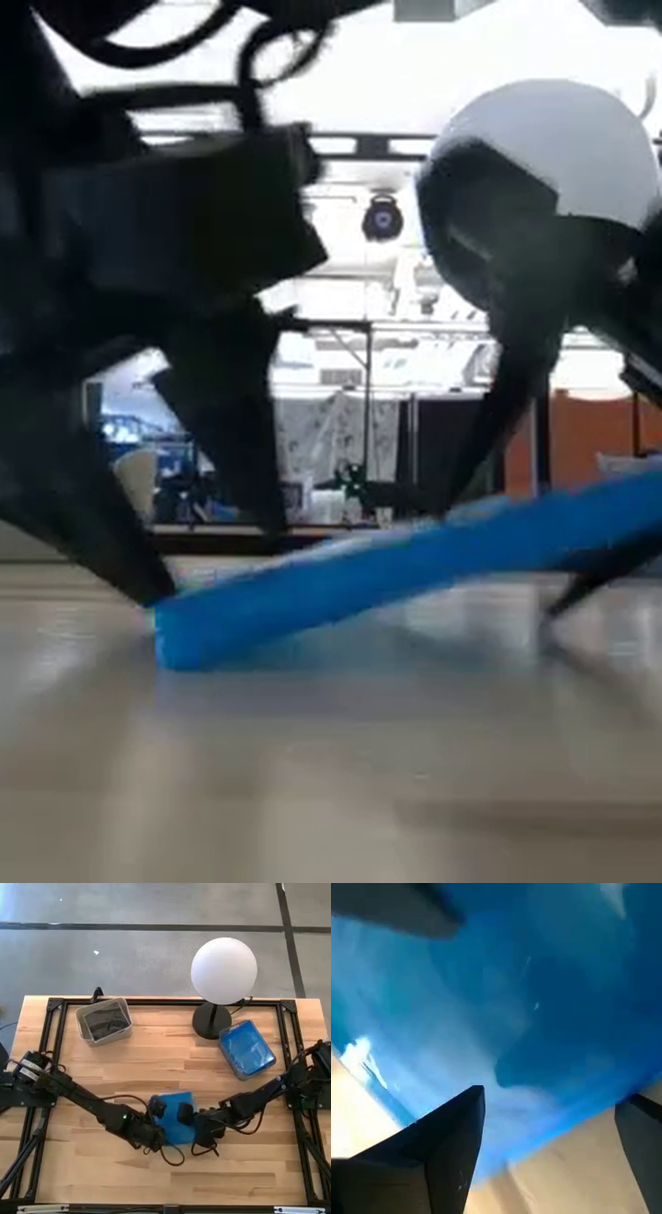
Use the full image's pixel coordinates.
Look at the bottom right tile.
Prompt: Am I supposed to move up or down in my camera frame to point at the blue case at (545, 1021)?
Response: Up

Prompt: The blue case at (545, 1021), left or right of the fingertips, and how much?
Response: Left 4mm

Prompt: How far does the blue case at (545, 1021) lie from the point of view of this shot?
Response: 115mm

